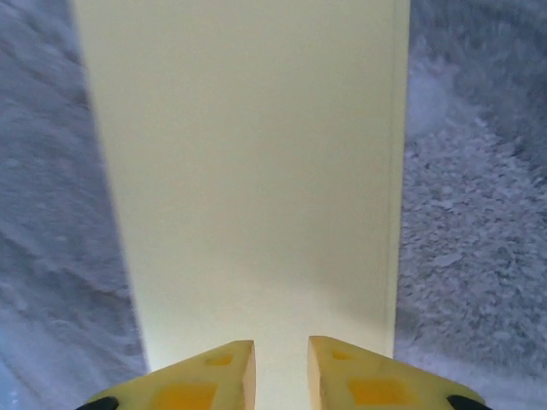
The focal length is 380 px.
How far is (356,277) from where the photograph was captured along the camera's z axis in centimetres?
9.8

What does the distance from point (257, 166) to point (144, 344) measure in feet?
0.357

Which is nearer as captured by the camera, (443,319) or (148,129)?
(443,319)

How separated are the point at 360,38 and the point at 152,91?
6.6cm

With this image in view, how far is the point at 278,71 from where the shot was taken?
9.2cm

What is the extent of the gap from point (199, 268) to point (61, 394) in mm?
189

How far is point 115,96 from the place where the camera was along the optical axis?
0.413 feet

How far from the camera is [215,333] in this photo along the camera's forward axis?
137mm

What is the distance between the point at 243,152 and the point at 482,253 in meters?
0.063

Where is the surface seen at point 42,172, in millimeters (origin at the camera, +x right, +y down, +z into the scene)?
(-101, -14, 167)

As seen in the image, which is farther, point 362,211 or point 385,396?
point 362,211

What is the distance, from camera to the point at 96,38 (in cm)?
12.2

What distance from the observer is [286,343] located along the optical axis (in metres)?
0.119

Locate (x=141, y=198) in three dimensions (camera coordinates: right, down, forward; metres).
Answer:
(-0.047, -0.002, 0.135)

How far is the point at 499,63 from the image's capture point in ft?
0.224

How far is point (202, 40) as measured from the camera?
0.331ft

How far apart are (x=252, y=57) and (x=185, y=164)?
4.0 cm

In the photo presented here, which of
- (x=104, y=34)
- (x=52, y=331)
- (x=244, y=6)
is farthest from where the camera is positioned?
(x=52, y=331)

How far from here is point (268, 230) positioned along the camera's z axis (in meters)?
0.109

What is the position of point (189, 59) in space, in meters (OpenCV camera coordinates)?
(-0.023, -0.040, 0.105)

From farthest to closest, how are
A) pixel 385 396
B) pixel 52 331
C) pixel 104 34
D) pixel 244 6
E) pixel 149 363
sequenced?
pixel 52 331 → pixel 149 363 → pixel 104 34 → pixel 244 6 → pixel 385 396

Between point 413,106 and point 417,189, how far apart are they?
0.70 inches

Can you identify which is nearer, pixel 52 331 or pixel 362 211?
pixel 362 211
